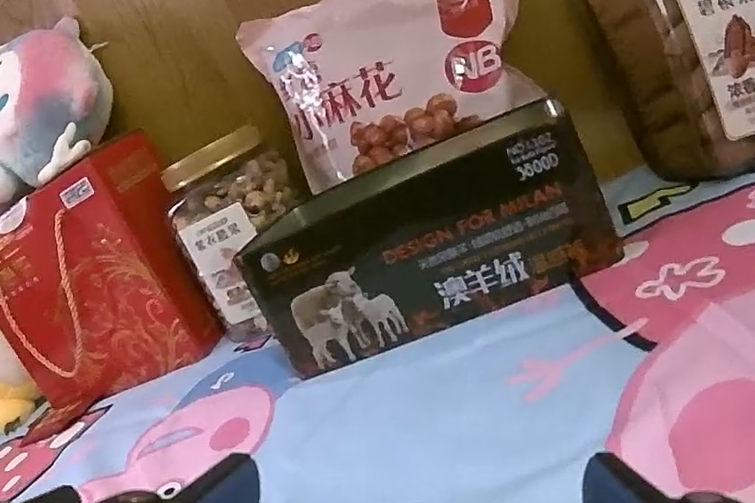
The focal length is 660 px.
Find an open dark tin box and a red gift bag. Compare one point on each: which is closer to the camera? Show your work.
Open dark tin box: at (437, 262), depth ≈ 34.7 cm
Red gift bag: at (99, 280), depth ≈ 51.0 cm
Depths: 34.7 < 51.0
Answer: open dark tin box
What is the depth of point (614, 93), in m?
0.502
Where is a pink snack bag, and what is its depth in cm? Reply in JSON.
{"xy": [392, 84], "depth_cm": 46.3}
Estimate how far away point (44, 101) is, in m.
0.474
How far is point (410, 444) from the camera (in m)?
0.275
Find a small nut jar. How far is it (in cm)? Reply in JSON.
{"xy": [232, 218], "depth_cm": 47.6}
